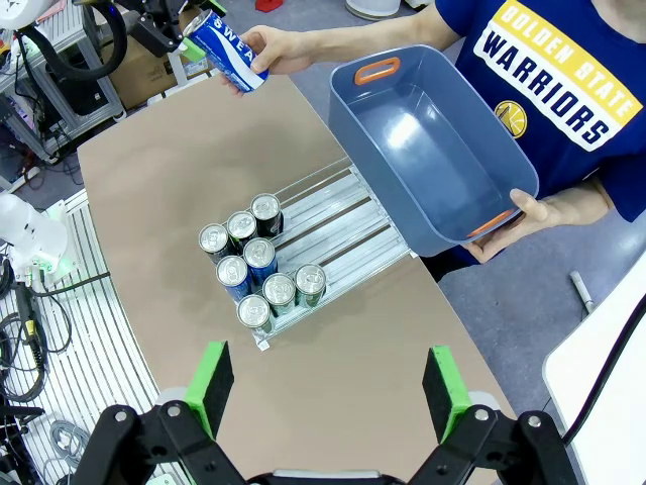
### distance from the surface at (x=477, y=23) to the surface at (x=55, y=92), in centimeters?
approx 185 centimeters

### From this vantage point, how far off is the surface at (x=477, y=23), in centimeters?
49 centimeters.

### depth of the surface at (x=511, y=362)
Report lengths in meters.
1.59 meters.

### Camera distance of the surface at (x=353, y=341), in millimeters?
Looks like 688 millimeters.

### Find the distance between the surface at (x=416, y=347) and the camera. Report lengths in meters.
Its depth is about 0.69 meters.

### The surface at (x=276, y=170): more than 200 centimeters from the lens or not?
No.

